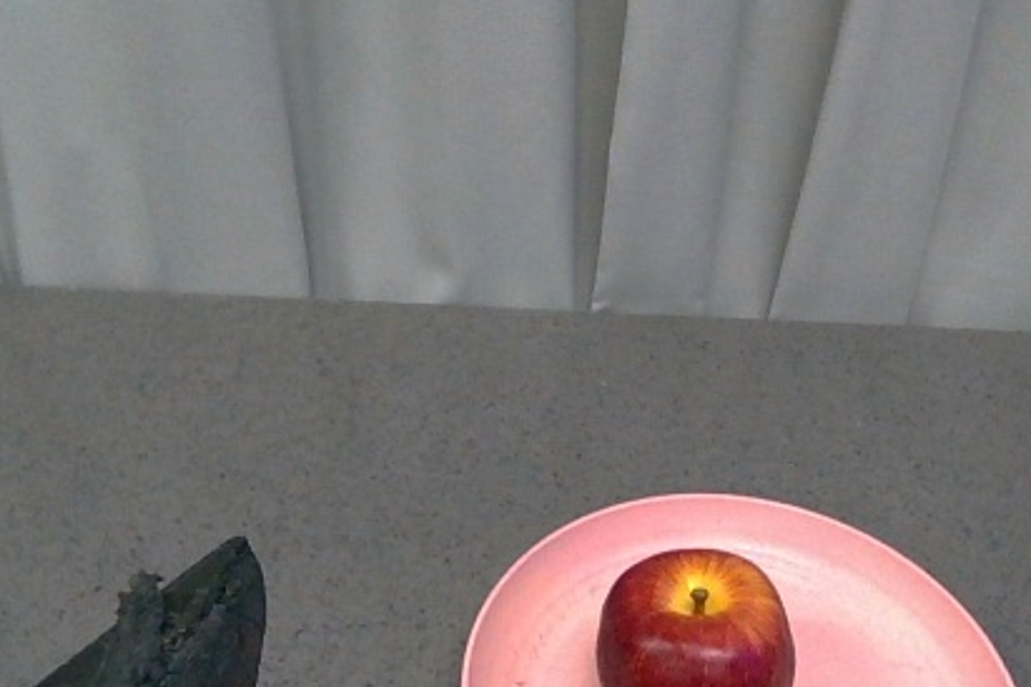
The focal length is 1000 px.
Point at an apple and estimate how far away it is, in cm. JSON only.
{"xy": [696, 655], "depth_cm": 36.3}
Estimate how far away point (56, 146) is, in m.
0.658
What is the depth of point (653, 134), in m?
0.636
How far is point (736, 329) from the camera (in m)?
0.711
